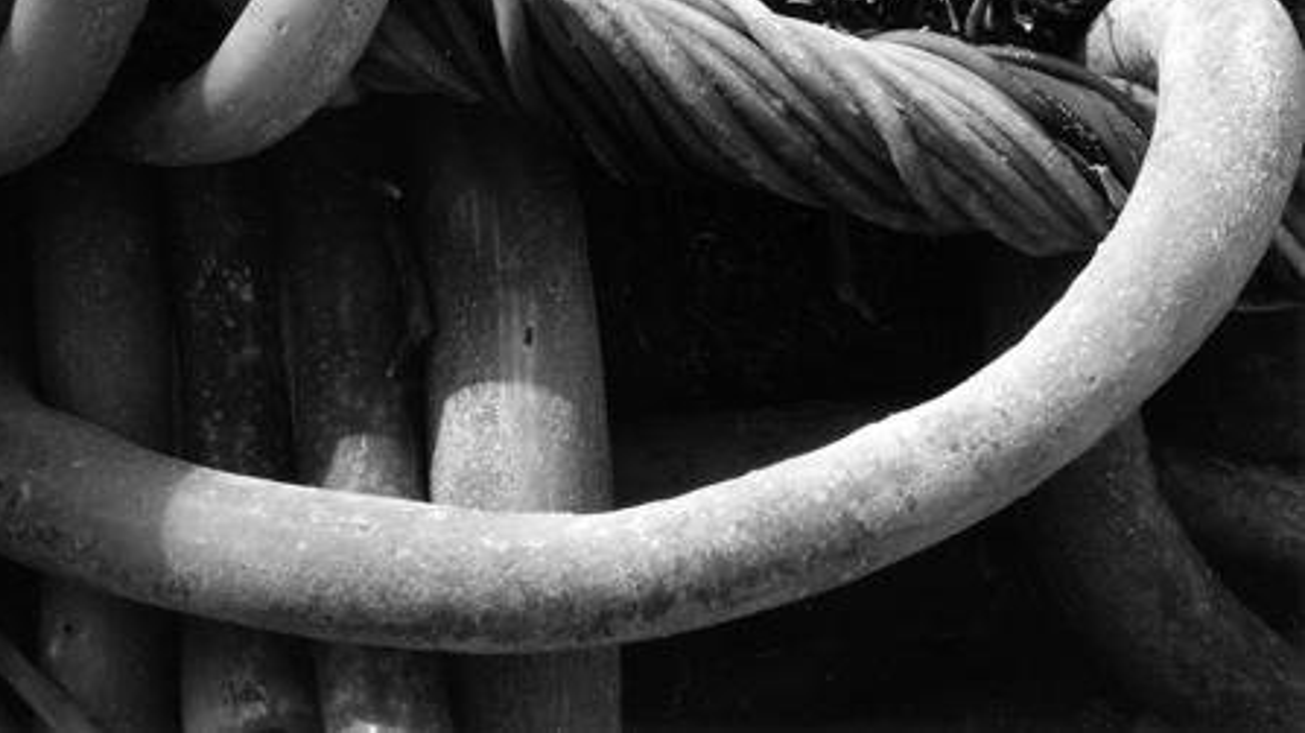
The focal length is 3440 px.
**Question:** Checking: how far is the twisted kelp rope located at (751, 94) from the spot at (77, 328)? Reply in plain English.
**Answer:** From the twisted kelp rope located at (751, 94) to the spot at (77, 328) it is 23.1 centimetres.

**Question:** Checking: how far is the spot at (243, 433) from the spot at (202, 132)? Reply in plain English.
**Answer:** From the spot at (243, 433) to the spot at (202, 132) it is 11.1 centimetres.

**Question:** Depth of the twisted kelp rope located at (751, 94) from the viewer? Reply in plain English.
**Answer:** The camera is separated from the twisted kelp rope located at (751, 94) by 109.3 centimetres.

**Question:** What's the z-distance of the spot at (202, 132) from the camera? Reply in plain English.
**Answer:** The distance between the lens and the spot at (202, 132) is 106.8 centimetres.

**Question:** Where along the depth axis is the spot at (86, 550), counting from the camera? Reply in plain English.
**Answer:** The distance from the camera to the spot at (86, 550) is 106.9 centimetres.

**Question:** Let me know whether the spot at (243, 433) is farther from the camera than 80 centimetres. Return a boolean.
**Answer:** True

